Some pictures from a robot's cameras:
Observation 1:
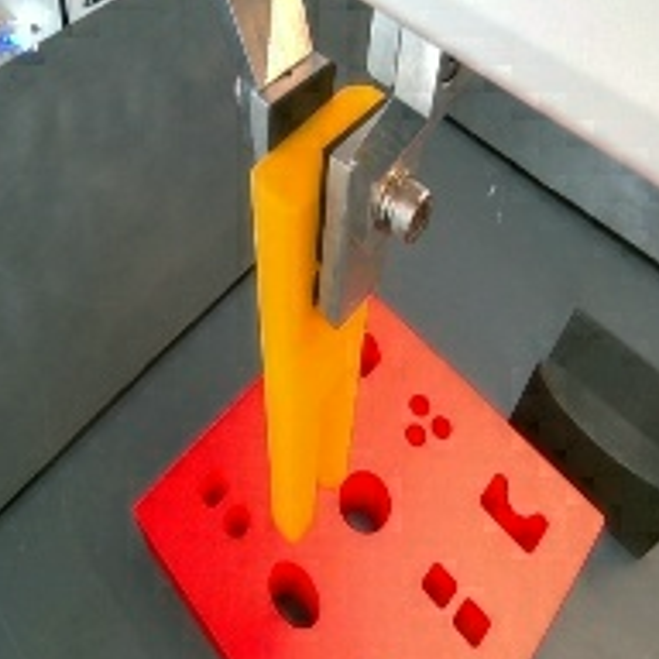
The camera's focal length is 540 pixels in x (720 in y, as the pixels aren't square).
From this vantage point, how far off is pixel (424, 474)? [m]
approximately 0.380 meters

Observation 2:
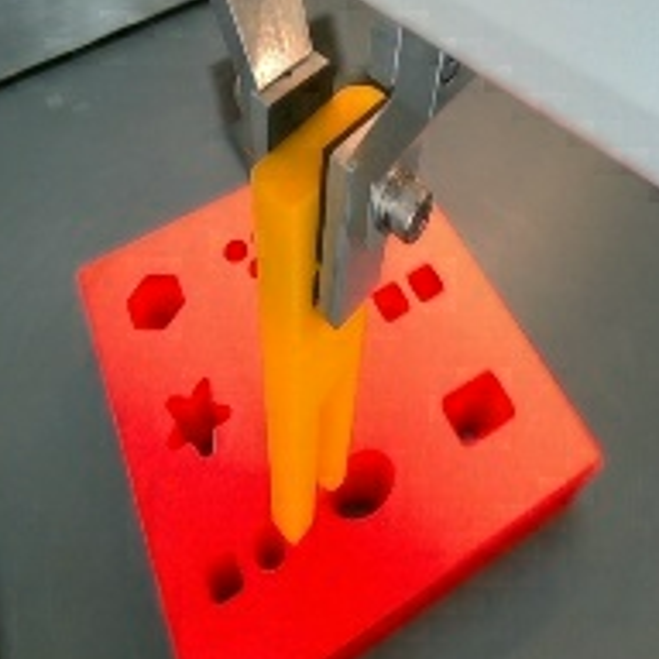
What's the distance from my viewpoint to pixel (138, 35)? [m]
approximately 0.535 meters

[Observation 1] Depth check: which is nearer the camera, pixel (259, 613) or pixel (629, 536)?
pixel (259, 613)

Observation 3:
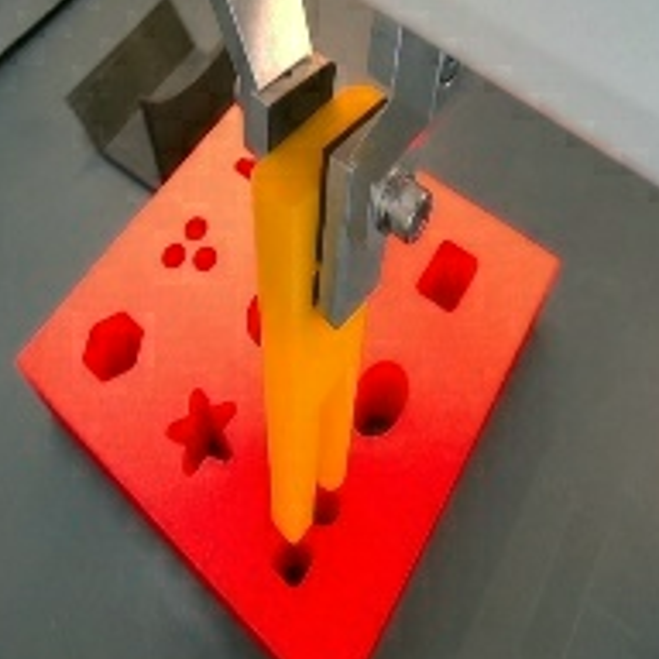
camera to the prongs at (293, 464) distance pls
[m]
approximately 0.188 meters

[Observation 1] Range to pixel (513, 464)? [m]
approximately 0.389 meters

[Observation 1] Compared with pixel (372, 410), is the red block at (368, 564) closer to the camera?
yes

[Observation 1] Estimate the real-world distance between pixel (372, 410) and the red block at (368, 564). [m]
approximately 0.089 meters

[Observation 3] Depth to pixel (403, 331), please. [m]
approximately 0.305 meters

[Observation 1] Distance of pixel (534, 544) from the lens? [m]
approximately 0.379 meters

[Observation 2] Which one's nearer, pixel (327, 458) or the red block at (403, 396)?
pixel (327, 458)

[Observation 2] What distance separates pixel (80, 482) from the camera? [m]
approximately 0.324 meters

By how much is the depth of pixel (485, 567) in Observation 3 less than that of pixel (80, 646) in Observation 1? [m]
0.052 meters

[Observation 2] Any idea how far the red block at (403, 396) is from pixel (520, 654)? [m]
approximately 0.122 meters

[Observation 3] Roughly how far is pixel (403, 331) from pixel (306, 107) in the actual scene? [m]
approximately 0.186 meters

